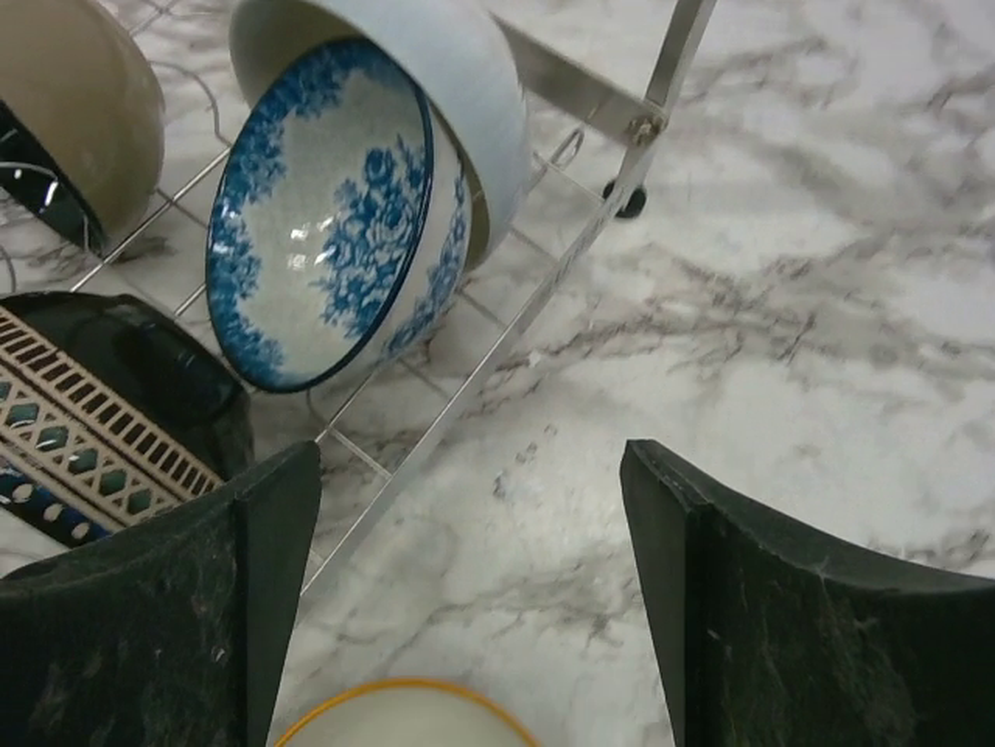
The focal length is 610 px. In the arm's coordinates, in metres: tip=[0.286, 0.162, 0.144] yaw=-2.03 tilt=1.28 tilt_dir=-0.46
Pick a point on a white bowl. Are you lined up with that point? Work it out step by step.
White bowl: pixel (446, 42)
Where the gripper would land if lowered straight down: (475, 532)
Gap right in the image ~ -0.009 m
Gap up in the image ~ 0.117 m
Image right, in the arm's axes = (cos(yaw), sin(yaw)) = (cos(-2.03), sin(-2.03)) = (-0.443, -0.896)
Image up, in the arm's axes = (-sin(yaw), cos(yaw)) = (0.896, -0.443)
Move = gap right * image right + gap up * image up = -0.009 * (-0.443, -0.896) + 0.117 * (0.896, -0.443) = (0.109, -0.044) m
New position = tip + move = (0.286, 0.162) + (0.109, -0.044) = (0.395, 0.118) m
Length of the move = sqrt(0.109**2 + (-0.044)**2) = 0.118 m
Lined up (within 0.02 m)? 0.118 >= 0.02, so no
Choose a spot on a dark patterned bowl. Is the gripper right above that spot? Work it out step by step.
Dark patterned bowl: pixel (126, 420)
Where the gripper would land if lowered straight down: (475, 532)
Gap right in the image ~ -0.088 m
Gap up in the image ~ 0.008 m
Image right, in the arm's axes = (cos(yaw), sin(yaw)) = (cos(-2.03), sin(-2.03)) = (-0.443, -0.896)
Image up, in the arm's axes = (-sin(yaw), cos(yaw)) = (0.896, -0.443)
Move = gap right * image right + gap up * image up = -0.088 * (-0.443, -0.896) + 0.008 * (0.896, -0.443) = (0.046, 0.075) m
New position = tip + move = (0.286, 0.162) + (0.046, 0.075) = (0.332, 0.237) m
Length of the move = sqrt(0.046**2 + 0.075**2) = 0.088 m
Lined up (within 0.02 m)? 0.088 >= 0.02, so no
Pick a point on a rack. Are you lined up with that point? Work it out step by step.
Rack: pixel (627, 123)
Where the gripper would land if lowered straight down: (475, 532)
Gap right in the image ~ 0.066 m
Gap up in the image ~ 0.165 m
Image right, in the arm's axes = (cos(yaw), sin(yaw)) = (cos(-2.03), sin(-2.03)) = (-0.443, -0.896)
Image up, in the arm's axes = (-sin(yaw), cos(yaw)) = (0.896, -0.443)
Move = gap right * image right + gap up * image up = 0.066 * (-0.443, -0.896) + 0.165 * (0.896, -0.443) = (0.119, -0.132) m
New position = tip + move = (0.286, 0.162) + (0.119, -0.132) = (0.405, 0.030) m
Length of the move = sqrt(0.119**2 + (-0.132)**2) = 0.178 m
Lined up (within 0.02 m)? 0.178 >= 0.02, so no
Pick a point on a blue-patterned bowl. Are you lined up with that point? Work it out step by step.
Blue-patterned bowl: pixel (339, 217)
Where the gripper would land if lowered straight down: (475, 532)
Gap right in the image ~ -0.055 m
Gap up in the image ~ 0.114 m
Image right, in the arm's axes = (cos(yaw), sin(yaw)) = (cos(-2.03), sin(-2.03)) = (-0.443, -0.896)
Image up, in the arm's axes = (-sin(yaw), cos(yaw)) = (0.896, -0.443)
Move = gap right * image right + gap up * image up = -0.055 * (-0.443, -0.896) + 0.114 * (0.896, -0.443) = (0.127, -0.001) m
New position = tip + move = (0.286, 0.162) + (0.127, -0.001) = (0.413, 0.161) m
Length of the move = sqrt(0.127**2 + (-0.001)**2) = 0.127 m
Lined up (within 0.02 m)? 0.127 >= 0.02, so no
